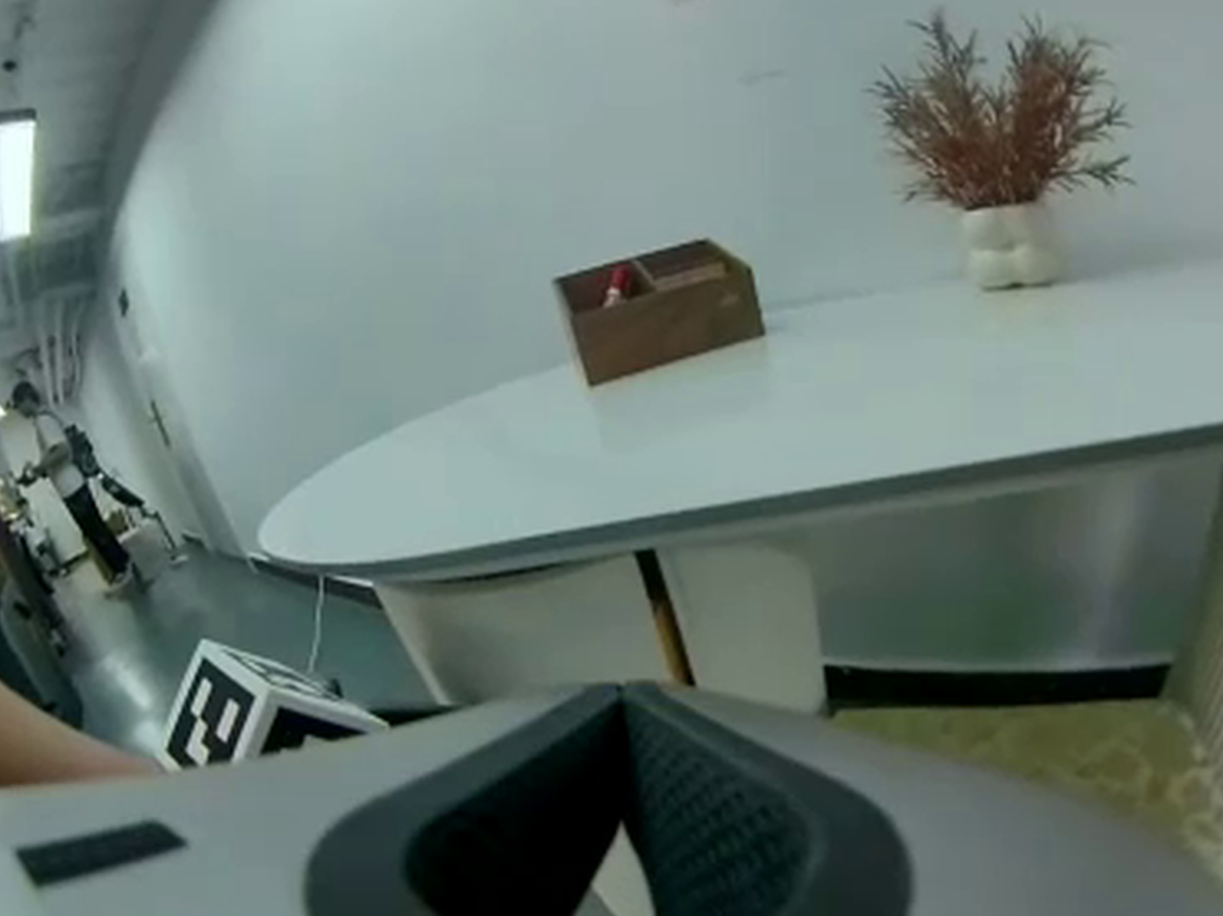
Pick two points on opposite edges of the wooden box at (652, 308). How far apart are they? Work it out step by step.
Physical size ≈ 19.3 cm
Opposite edges: (572, 333), (752, 279)
Size in pixels = √((752 - 572)² + (333 - 279)²) = 188 px
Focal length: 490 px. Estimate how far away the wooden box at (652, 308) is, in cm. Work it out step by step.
Distance from the camera = focal length × physical size / size in pixels = 490 × 19.3 / 188 = 50.3 cm
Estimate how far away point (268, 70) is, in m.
1.01
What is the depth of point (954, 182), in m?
0.42
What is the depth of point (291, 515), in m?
0.35
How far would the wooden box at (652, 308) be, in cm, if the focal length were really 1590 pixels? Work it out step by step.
Distance from the camera = focal length × physical size / size in pixels = 1590 × 19.3 / 188 = 163.2 cm
